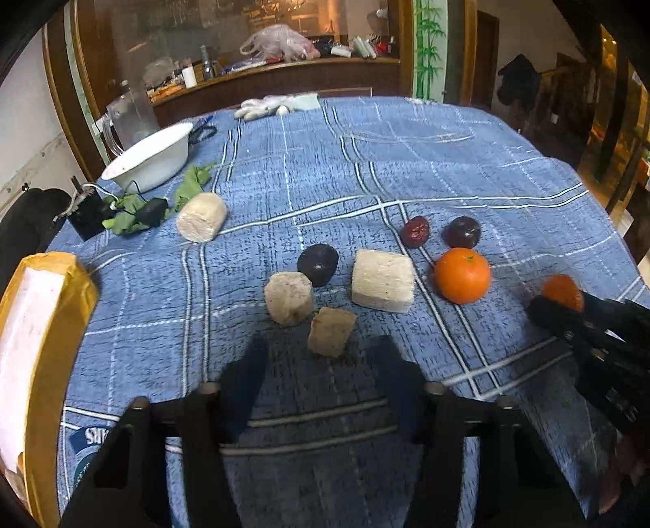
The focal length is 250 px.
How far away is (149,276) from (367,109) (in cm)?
40.9

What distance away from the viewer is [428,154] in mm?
260

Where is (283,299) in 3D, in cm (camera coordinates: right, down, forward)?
(-2.1, 1.3, 13.5)

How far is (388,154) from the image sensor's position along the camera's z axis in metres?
0.259

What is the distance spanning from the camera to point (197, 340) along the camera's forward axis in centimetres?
13.6

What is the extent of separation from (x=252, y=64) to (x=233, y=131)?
0.527m

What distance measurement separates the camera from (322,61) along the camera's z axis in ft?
1.839

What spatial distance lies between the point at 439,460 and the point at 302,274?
11.8 centimetres

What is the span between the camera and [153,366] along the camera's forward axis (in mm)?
125

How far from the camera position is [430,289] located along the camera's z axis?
0.486 ft

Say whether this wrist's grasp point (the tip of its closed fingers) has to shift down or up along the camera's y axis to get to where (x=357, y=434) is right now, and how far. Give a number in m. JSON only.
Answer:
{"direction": "down", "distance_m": 0.041}

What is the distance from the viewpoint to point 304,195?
0.212 metres

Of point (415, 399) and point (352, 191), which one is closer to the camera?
point (415, 399)

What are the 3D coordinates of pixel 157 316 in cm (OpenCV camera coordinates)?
(-11.7, 2.9, 14.8)

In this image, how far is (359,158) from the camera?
9.96 inches

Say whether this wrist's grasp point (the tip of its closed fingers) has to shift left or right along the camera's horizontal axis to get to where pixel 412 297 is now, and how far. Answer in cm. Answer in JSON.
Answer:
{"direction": "right", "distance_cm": 4.7}

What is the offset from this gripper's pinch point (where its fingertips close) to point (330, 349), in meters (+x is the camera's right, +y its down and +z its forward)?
(0.004, 0.002, -0.011)

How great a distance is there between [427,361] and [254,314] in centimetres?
10.1

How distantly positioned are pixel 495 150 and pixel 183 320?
1.389ft

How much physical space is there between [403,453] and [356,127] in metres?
0.369

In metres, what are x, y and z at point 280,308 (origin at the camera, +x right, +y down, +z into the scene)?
(-0.023, 0.018, 0.134)

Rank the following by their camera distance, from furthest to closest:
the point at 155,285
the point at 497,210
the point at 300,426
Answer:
1. the point at 497,210
2. the point at 155,285
3. the point at 300,426

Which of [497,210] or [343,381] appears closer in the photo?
[343,381]

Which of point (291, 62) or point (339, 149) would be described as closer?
point (339, 149)

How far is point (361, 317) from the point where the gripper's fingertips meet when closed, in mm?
26

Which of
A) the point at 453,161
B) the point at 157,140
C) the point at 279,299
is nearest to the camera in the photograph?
the point at 279,299

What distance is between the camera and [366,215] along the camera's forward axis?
0.627ft
